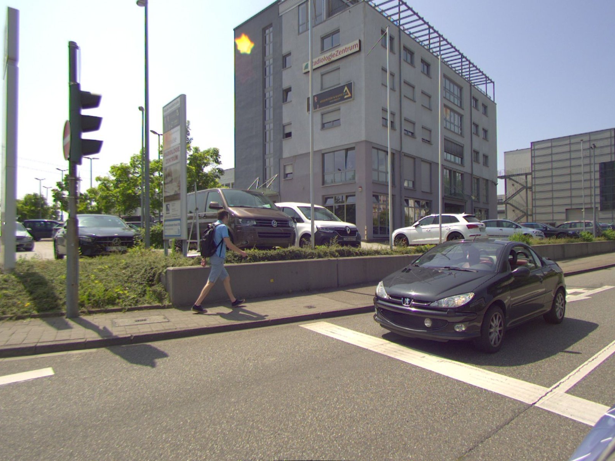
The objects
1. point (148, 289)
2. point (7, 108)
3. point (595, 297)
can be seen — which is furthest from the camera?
point (595, 297)

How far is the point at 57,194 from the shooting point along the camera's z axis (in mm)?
40957

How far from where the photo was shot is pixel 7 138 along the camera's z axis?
7300mm

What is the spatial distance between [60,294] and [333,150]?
23.8 metres

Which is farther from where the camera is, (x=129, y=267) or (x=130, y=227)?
(x=130, y=227)

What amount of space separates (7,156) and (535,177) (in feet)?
223

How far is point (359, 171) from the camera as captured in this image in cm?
2658

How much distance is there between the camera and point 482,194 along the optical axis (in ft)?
139

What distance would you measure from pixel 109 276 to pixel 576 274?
51.9 ft

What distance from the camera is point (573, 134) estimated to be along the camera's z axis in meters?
56.4

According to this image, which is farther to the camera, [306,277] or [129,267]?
[306,277]

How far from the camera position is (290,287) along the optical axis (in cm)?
840

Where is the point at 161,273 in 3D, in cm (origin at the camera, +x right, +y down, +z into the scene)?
(-270, 77, 711)

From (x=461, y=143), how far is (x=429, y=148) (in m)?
6.82

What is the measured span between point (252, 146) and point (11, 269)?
94.2 ft

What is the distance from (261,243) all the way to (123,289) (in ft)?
10.8

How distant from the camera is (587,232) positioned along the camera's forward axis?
26522 mm

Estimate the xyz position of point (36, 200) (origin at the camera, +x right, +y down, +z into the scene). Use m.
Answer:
(-35.92, -3.81, 50.95)

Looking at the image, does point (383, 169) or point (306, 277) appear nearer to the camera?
point (306, 277)

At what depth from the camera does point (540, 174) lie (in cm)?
5974

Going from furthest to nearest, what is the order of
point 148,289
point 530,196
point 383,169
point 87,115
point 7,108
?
point 530,196 → point 383,169 → point 7,108 → point 148,289 → point 87,115

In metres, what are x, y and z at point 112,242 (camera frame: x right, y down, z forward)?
(-4.28, 0.26, 8.43)

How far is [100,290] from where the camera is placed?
6.40m
